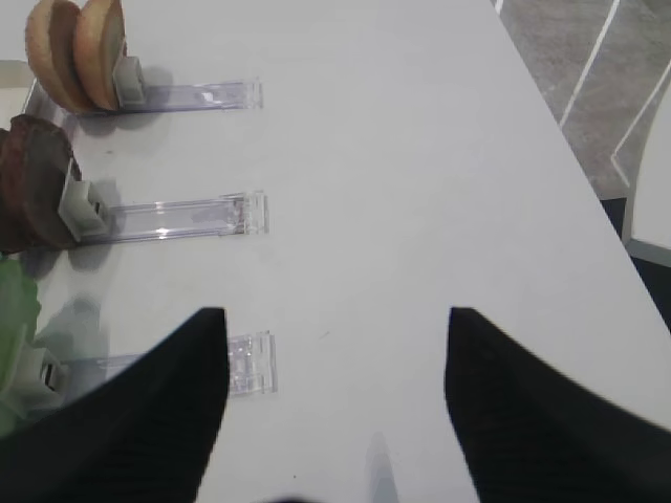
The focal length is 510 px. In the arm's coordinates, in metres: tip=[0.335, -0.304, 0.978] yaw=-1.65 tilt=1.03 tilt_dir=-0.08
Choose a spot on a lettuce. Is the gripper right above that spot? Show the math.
Lettuce: at (13, 347)
Going straight down, the gripper lands: below the picture
Error right in the picture ≈ -0.154 m
Error up in the picture ≈ 0.061 m
Picture right, in the arm's axes = (cos(yaw), sin(yaw)) = (cos(-1.65), sin(-1.65)) = (-0.079, -0.997)
Picture up, in the arm's axes = (-sin(yaw), cos(yaw)) = (0.997, -0.079)
Move = error right × picture right + error up × picture up = -0.154 × (-0.079, -0.997) + 0.061 × (0.997, -0.079) = (0.073, 0.149) m
Goal = tip + move = (0.335, -0.304) + (0.073, 0.149) = (0.408, -0.155) m
Length of the move = √(0.073² + 0.149²) = 0.166 m
Lined up (within 0.02 m)? 0.166 ≥ 0.02, so no
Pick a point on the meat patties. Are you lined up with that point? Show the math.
Meat patties: at (34, 183)
Going straight down, the gripper lands: below the picture
Error right in the picture ≈ -0.170 m
Error up in the picture ≈ 0.152 m
Picture right, in the arm's axes = (cos(yaw), sin(yaw)) = (cos(-1.65), sin(-1.65)) = (-0.079, -0.997)
Picture up, in the arm's axes = (-sin(yaw), cos(yaw)) = (0.997, -0.079)
Move = error right × picture right + error up × picture up = -0.170 × (-0.079, -0.997) + 0.152 × (0.997, -0.079) = (0.165, 0.157) m
Goal = tip + move = (0.335, -0.304) + (0.165, 0.157) = (0.500, -0.147) m
Length of the move = √(0.165² + 0.157²) = 0.228 m
Lined up (within 0.02 m)? 0.228 ≥ 0.02, so no
